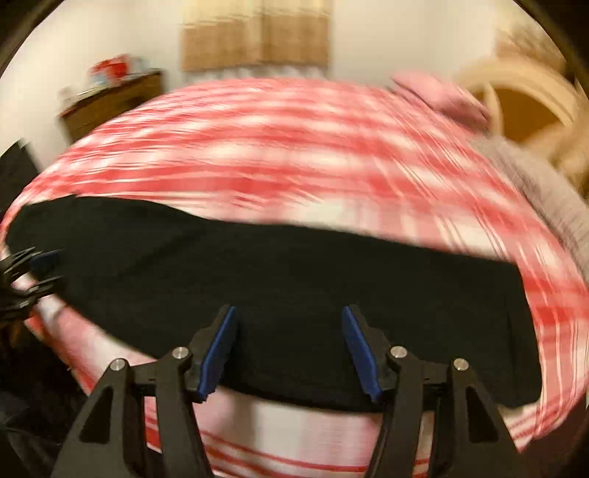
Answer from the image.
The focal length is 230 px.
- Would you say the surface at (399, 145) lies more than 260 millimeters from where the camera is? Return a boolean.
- true
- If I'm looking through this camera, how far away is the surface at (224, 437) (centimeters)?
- 9.6 centimeters.
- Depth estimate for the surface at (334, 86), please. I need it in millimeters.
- It's roughly 905 millimeters from the lens.
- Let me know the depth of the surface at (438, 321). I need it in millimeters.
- About 123 millimeters from the camera.
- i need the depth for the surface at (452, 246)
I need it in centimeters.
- Its depth is about 16.8 centimeters.
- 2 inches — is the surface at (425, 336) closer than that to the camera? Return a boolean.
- false
